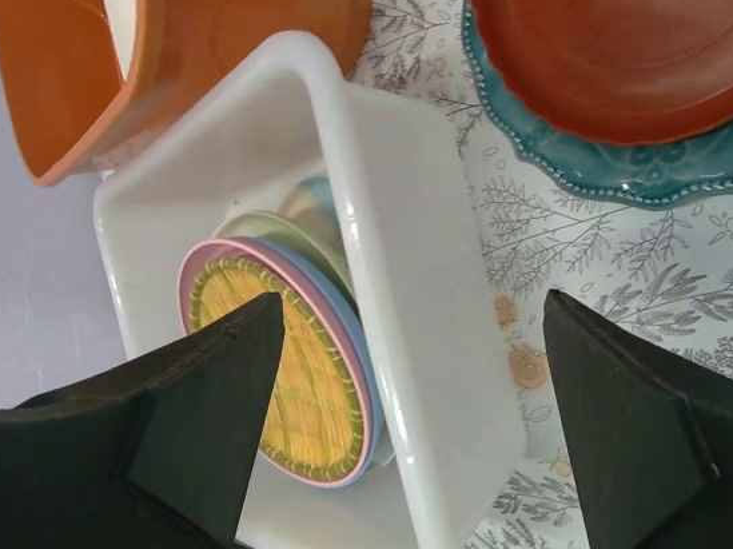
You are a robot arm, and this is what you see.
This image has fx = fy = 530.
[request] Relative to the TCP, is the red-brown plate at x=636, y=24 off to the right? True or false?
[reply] true
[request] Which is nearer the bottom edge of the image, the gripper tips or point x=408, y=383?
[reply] Point x=408, y=383.
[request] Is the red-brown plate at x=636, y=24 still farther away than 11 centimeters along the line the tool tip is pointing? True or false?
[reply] true
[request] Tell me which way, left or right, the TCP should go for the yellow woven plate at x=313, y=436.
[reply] Left!
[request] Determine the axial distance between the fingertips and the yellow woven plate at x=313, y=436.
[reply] 5.3 centimeters.
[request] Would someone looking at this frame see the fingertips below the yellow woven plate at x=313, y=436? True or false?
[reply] False.
